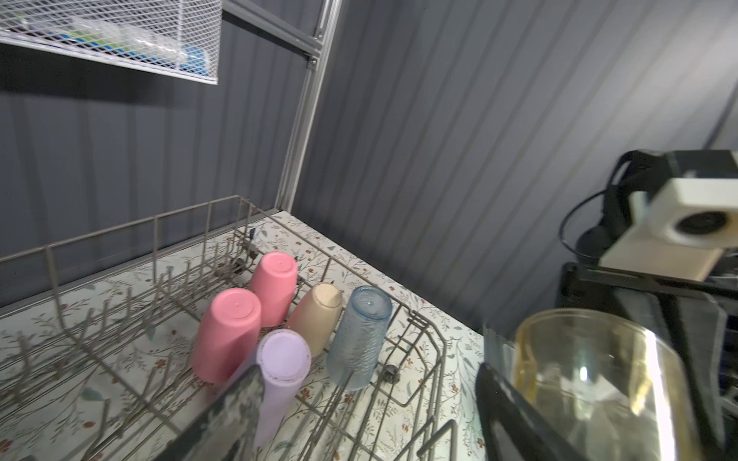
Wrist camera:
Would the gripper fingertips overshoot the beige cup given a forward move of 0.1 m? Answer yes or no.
No.

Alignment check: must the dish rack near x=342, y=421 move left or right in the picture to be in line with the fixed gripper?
Right.

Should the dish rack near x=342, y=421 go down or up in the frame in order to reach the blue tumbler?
Up.

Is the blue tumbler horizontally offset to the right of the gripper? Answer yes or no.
No.

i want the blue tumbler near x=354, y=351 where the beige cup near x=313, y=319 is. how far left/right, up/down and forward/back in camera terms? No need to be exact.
Left 0.06 m / up 0.04 m / forward 0.01 m.

